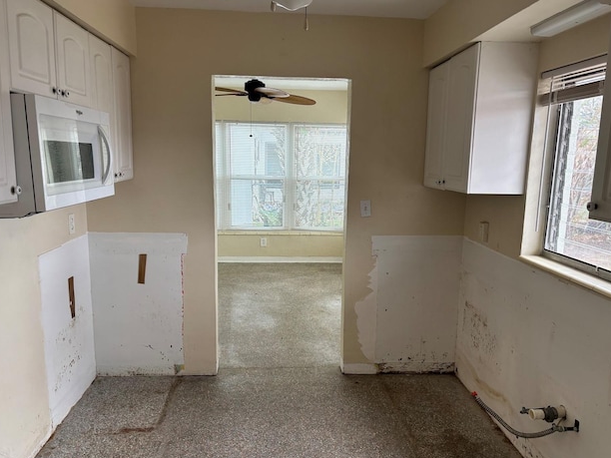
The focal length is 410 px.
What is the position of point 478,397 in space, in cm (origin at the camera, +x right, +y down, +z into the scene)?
(111, 108, 263)

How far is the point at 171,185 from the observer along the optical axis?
2.72 m

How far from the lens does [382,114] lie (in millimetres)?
2752

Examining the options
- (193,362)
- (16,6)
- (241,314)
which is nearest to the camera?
(16,6)

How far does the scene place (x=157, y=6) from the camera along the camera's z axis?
2.52m

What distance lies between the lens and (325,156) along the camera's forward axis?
236 inches

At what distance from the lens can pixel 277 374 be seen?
117 inches

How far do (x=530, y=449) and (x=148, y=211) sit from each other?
261cm

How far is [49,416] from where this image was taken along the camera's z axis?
2.23m

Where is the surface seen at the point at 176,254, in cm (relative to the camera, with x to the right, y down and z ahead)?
(-88, 18, 280)

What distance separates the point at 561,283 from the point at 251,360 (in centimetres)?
217

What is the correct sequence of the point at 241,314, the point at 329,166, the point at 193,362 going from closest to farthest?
the point at 193,362 < the point at 241,314 < the point at 329,166

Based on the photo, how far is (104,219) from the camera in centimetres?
274

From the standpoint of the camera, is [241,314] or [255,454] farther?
[241,314]

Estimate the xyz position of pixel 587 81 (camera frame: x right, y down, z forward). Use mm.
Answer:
(1250, -655, 1835)

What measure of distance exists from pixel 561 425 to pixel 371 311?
132 centimetres

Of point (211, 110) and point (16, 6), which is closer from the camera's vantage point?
point (16, 6)

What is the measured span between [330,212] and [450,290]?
3.28 metres

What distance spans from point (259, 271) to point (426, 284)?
3037 millimetres

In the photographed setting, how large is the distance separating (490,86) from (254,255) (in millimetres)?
4445

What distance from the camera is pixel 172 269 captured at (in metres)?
2.81

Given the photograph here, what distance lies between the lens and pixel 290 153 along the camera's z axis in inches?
234
